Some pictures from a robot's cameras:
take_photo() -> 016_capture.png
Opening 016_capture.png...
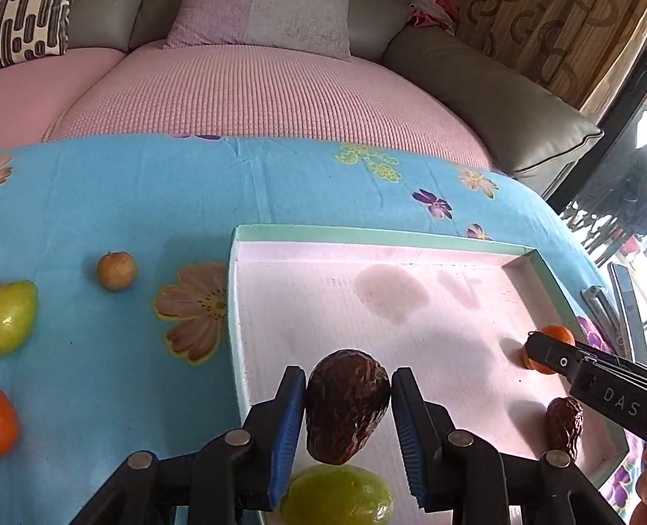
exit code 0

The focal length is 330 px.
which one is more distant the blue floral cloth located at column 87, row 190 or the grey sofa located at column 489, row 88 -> grey sofa
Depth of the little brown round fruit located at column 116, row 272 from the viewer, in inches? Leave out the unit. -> 6.6
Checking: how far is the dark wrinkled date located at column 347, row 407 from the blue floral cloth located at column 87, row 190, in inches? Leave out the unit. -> 10.2
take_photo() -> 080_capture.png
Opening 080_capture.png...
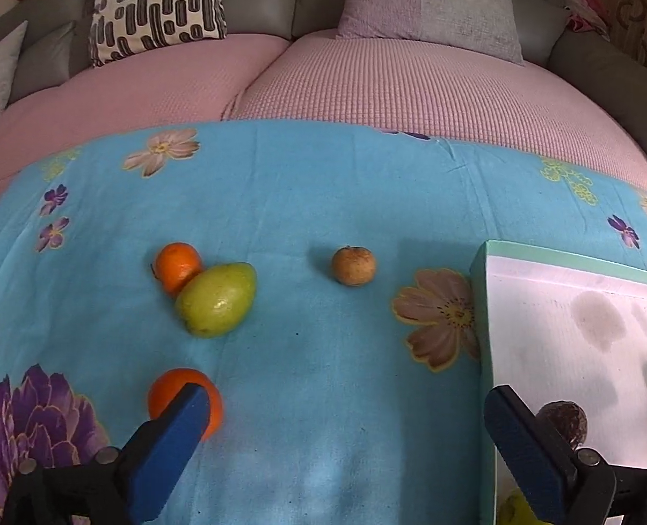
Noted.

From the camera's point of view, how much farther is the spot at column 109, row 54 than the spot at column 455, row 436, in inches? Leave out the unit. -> 16.4
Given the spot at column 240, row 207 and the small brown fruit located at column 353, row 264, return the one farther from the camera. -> spot at column 240, row 207
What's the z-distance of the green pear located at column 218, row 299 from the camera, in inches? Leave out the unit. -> 6.6
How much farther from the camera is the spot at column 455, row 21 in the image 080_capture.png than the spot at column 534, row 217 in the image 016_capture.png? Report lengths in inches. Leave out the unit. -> 3.4
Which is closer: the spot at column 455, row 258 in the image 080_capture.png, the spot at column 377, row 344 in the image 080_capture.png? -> spot at column 377, row 344 in the image 080_capture.png
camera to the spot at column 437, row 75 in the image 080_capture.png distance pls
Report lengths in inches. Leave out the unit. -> 16.3
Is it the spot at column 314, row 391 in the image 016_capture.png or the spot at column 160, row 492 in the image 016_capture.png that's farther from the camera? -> spot at column 314, row 391 in the image 016_capture.png
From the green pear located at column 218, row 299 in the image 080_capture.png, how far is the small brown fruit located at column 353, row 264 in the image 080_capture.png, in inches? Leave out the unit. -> 3.1
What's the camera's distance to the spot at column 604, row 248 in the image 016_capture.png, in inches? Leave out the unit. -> 38.6
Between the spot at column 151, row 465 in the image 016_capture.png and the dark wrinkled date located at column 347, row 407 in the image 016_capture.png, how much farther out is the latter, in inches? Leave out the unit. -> 1.6
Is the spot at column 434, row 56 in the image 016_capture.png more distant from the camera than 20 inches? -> Yes
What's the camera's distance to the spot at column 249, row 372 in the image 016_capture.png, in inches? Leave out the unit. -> 6.5
